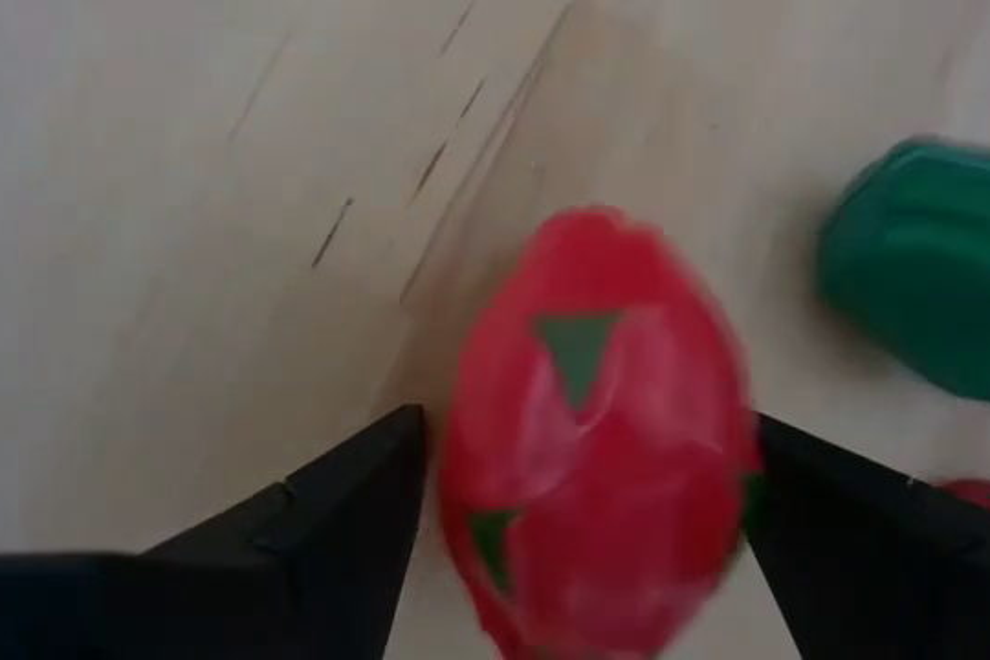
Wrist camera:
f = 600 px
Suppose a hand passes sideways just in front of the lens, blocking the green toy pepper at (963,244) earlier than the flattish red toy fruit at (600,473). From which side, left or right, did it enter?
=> right
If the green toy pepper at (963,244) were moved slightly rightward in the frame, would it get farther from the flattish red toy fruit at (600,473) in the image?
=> yes
